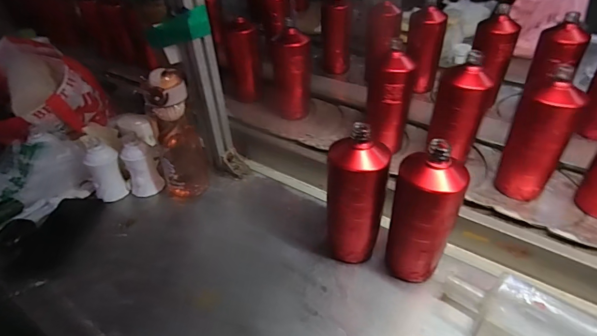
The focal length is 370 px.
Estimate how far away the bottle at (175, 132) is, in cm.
64.4
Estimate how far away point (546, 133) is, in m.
0.537
